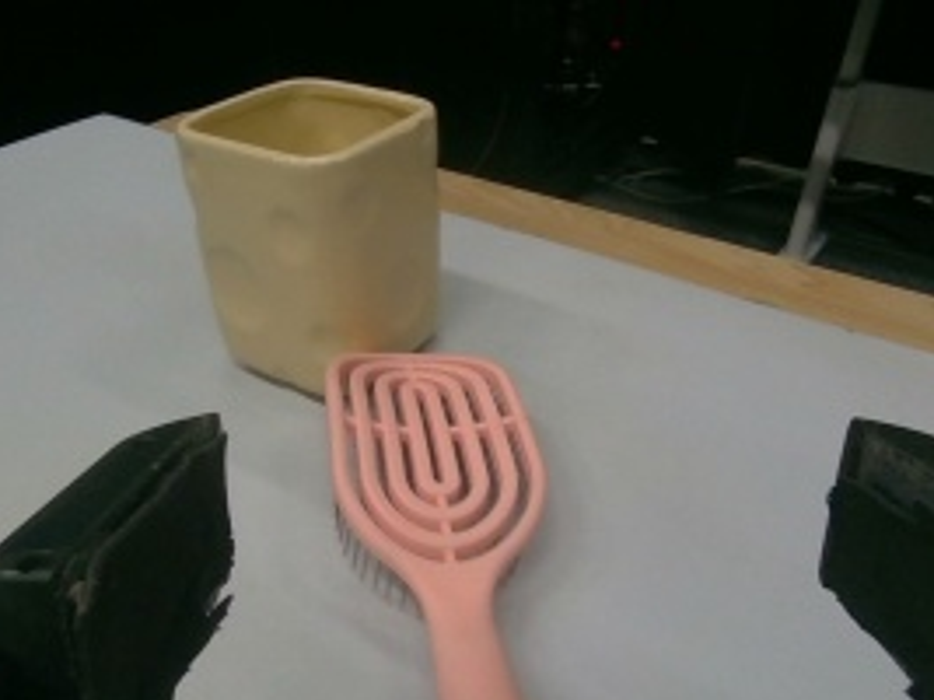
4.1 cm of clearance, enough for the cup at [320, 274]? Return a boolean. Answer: False
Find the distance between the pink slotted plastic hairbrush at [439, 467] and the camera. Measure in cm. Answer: 26.0 cm.
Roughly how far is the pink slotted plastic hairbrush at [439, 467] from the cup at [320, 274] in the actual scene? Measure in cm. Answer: 8.8 cm.
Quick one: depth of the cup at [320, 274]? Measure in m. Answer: 0.286 m.
